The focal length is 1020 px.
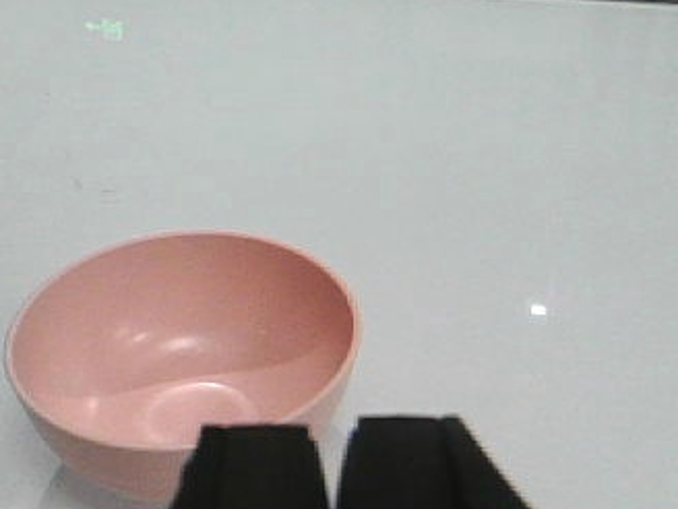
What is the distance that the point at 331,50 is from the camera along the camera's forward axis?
2.512 ft

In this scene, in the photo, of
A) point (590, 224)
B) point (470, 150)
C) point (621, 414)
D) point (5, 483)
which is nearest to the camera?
point (5, 483)

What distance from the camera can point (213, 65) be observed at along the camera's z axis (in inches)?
29.20

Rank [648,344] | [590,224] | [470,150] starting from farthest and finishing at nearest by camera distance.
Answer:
[470,150]
[590,224]
[648,344]

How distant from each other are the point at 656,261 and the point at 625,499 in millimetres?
172

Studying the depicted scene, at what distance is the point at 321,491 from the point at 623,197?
512mm

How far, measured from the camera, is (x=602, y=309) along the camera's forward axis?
49.9 cm

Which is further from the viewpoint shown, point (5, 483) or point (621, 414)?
point (621, 414)

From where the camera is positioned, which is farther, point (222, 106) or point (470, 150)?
point (222, 106)

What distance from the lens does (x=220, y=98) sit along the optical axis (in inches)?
27.35

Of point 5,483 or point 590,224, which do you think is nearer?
point 5,483

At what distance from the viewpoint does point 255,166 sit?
0.61m

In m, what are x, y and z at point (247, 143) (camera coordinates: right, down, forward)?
(-0.058, -0.070, 0.640)

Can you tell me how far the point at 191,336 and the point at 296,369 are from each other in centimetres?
5.1

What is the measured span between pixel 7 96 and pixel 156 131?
122 millimetres

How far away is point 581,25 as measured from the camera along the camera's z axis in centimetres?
80.9

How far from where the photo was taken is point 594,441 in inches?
16.67

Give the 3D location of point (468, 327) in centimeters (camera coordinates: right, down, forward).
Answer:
(6.1, 3.5, 48.5)

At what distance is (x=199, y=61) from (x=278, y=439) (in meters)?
0.66

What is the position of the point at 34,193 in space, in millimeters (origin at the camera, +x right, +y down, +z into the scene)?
(-177, -35, 584)

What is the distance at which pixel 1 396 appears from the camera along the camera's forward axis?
440 millimetres

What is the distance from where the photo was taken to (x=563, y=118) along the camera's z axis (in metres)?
0.67

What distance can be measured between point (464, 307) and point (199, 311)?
13.3cm
